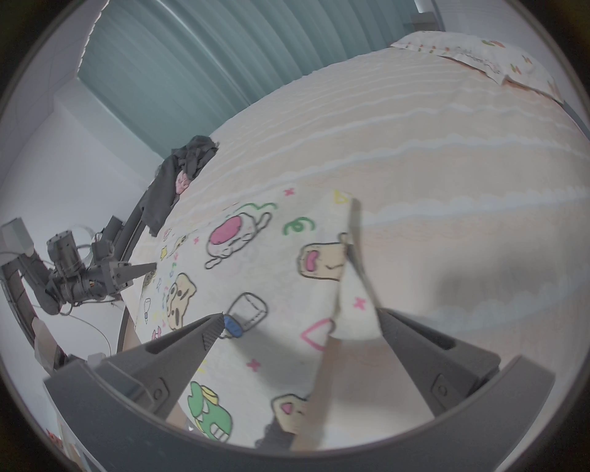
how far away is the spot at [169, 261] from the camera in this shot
Looks like 0.147 m.
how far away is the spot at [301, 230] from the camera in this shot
Looks like 0.110 m.
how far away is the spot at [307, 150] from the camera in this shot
Looks like 0.207 m.
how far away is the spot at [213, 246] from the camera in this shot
Looks like 0.116 m.
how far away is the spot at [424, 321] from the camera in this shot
Looks like 0.067 m.
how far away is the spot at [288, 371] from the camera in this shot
Looks like 0.071 m.
